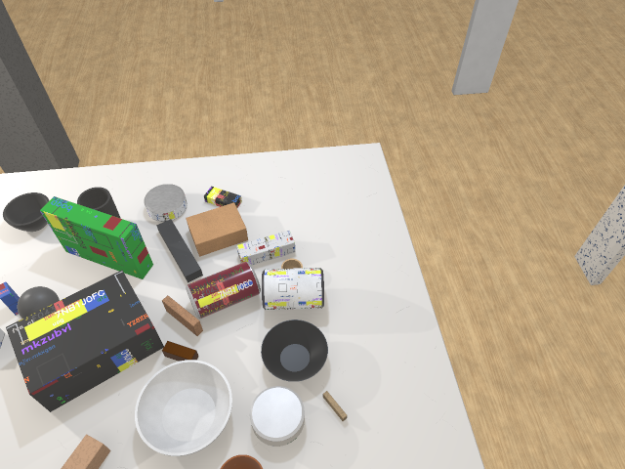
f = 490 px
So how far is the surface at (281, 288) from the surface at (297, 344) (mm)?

102 millimeters

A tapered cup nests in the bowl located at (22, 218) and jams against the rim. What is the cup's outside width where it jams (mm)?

81 millimeters

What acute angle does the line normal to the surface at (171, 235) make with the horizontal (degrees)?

89°

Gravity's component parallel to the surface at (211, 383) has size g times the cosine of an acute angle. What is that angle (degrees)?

43°

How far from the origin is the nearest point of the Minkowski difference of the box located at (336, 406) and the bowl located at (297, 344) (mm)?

33 millimeters

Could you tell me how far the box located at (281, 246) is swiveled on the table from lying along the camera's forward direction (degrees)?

69°

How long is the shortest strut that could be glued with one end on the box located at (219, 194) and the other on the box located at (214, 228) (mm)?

9 millimeters

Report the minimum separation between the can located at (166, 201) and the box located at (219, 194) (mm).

38 millimeters

